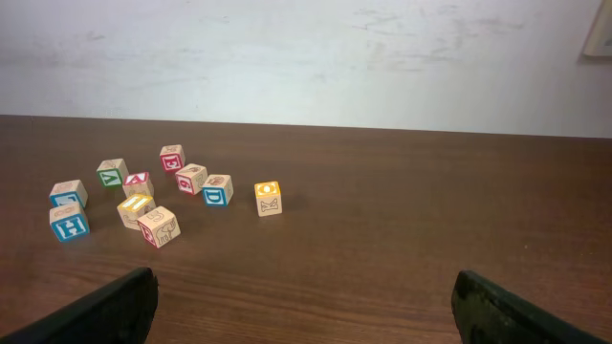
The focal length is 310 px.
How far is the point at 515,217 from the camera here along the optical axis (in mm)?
372

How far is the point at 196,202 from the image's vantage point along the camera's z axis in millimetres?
419

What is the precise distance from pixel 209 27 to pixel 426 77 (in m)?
0.404

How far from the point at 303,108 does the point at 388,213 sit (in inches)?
12.35

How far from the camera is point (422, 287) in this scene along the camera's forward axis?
291 millimetres

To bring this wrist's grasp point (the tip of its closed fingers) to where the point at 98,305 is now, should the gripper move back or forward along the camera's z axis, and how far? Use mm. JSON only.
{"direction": "back", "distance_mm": 25}

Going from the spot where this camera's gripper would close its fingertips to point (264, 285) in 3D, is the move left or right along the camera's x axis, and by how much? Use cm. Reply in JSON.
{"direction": "left", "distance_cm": 3.7}

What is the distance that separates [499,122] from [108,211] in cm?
65.6

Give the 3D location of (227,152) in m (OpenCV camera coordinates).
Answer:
(-0.133, -0.032, 0.544)

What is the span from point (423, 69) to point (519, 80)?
16.1 cm

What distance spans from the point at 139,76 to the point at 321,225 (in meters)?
0.526

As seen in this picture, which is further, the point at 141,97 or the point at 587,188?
the point at 141,97

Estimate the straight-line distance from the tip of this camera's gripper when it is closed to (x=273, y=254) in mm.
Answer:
247

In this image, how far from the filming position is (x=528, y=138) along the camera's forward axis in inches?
21.96

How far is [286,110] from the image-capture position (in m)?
0.631

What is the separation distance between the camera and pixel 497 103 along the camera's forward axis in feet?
1.806

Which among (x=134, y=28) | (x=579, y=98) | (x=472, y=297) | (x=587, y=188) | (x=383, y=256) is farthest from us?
(x=134, y=28)

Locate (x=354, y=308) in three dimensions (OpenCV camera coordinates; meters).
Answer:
(0.045, 0.122, 0.274)

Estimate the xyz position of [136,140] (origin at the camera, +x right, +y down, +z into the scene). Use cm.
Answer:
(-32.5, -5.8, 60.0)

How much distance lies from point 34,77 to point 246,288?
29.37 inches

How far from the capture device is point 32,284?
0.307 m

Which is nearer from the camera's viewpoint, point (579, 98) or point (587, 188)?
point (587, 188)

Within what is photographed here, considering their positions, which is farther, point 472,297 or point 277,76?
point 277,76

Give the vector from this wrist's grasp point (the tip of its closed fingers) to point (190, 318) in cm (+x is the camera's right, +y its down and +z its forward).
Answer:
(-9.8, 9.5, 17.5)

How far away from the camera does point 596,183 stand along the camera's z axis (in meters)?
0.429

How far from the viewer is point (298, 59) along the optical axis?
57.4 cm

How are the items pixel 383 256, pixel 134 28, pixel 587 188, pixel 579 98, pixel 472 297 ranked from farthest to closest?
pixel 134 28
pixel 579 98
pixel 587 188
pixel 383 256
pixel 472 297
